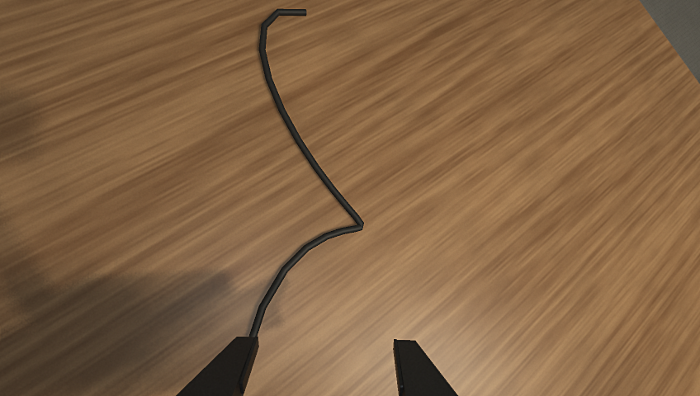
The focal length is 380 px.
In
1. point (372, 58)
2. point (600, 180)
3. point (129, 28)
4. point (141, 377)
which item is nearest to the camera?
point (141, 377)

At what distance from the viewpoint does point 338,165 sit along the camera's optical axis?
0.863 ft

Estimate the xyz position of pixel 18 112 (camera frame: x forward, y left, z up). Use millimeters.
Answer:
(215, 189, 49)

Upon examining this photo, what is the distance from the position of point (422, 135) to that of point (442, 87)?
4.9 cm

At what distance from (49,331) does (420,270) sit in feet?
0.71

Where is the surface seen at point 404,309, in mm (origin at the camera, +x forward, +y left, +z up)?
(253, -37, -75)

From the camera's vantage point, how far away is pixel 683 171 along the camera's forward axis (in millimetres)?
364

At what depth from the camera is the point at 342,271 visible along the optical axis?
24.7cm

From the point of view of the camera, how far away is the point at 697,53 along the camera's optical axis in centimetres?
189.1

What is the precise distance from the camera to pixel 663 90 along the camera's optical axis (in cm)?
38.4

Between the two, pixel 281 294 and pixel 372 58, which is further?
pixel 372 58

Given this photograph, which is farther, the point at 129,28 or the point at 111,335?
the point at 129,28

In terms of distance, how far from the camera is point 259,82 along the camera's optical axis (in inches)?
10.27

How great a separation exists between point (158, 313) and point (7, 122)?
137 mm

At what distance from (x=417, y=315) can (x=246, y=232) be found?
12.6 cm

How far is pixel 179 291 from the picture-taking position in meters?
0.22

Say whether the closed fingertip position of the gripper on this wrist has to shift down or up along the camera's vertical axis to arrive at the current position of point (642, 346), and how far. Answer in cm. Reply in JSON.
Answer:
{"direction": "down", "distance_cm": 6.2}

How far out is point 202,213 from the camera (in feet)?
0.76

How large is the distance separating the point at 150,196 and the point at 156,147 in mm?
31

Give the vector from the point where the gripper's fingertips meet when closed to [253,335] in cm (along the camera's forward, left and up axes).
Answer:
(7.0, 4.7, -2.3)

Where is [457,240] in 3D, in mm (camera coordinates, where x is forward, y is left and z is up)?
(276, -79, -31)

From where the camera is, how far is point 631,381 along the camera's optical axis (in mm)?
291

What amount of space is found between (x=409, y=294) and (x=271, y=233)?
10.2 cm

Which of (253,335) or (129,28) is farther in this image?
(129,28)

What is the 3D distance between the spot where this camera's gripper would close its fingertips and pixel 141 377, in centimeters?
12.2

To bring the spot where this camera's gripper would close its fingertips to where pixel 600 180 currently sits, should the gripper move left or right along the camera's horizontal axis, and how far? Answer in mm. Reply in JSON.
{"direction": "right", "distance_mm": 230}

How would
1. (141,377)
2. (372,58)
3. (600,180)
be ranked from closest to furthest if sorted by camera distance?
(141,377), (372,58), (600,180)
